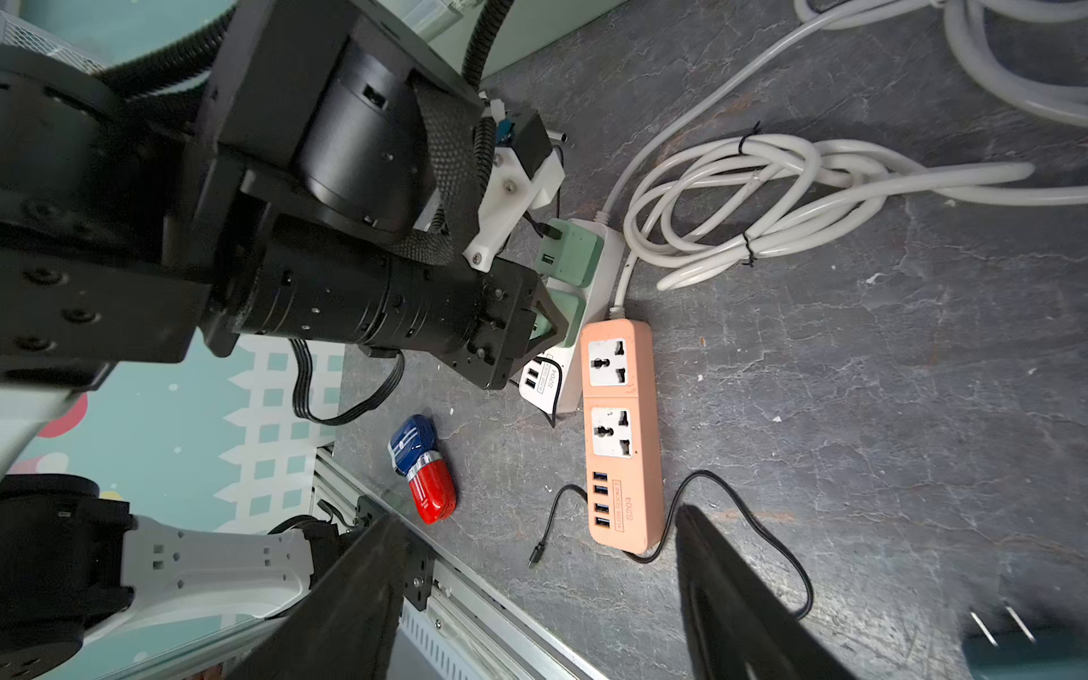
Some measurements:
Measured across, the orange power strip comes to 56 millimetres.
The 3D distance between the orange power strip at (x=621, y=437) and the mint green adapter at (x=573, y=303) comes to 103 millimetres.
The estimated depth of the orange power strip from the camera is 285 millimetres.
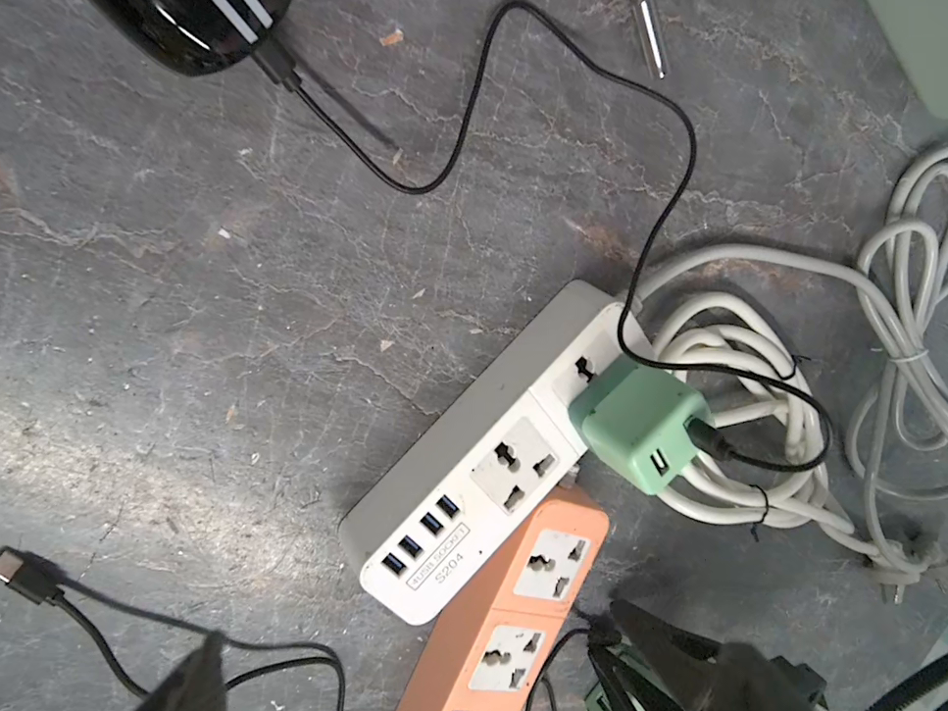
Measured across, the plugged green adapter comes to 52 millimetres.
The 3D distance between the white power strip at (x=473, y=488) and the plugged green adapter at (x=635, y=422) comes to 73 millimetres.
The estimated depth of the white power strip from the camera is 279 millimetres.
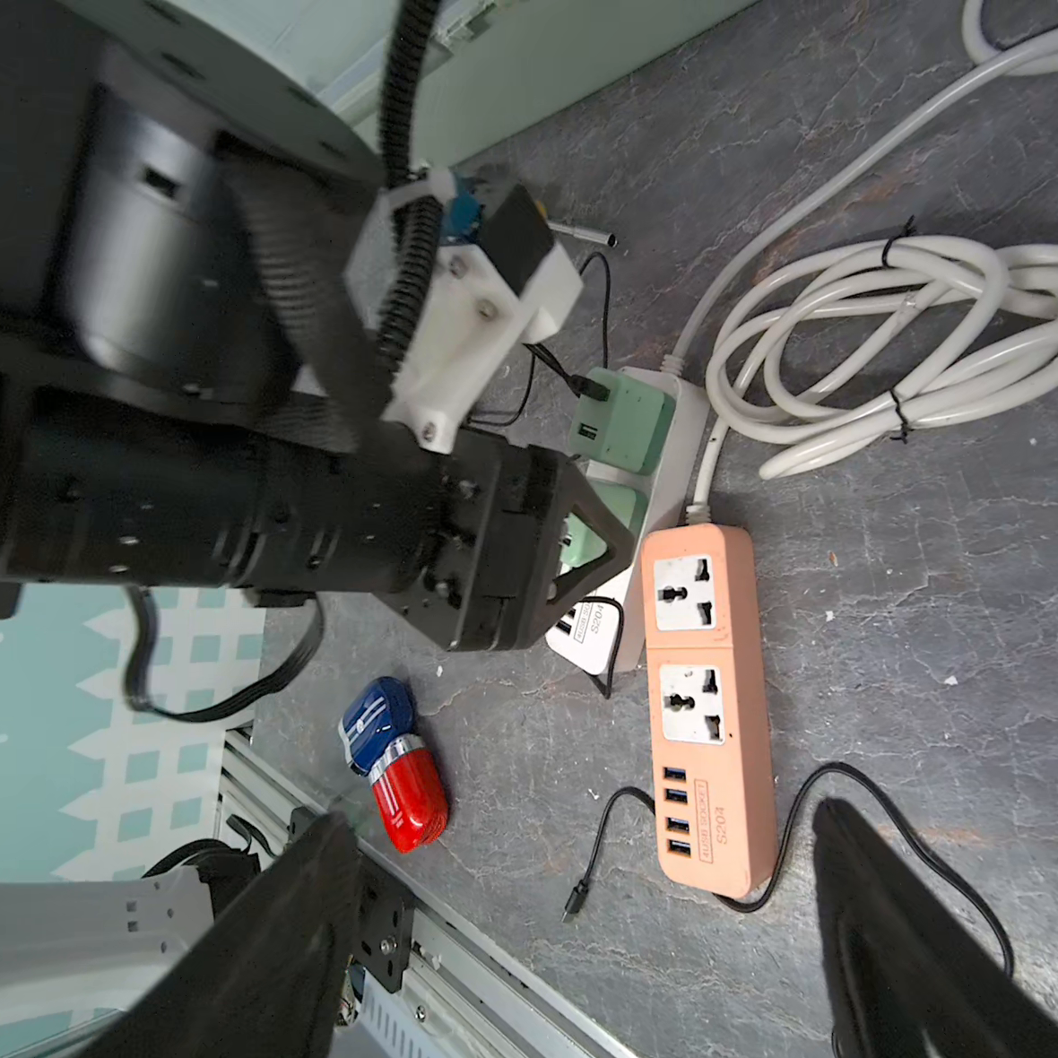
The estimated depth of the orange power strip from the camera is 285 millimetres.
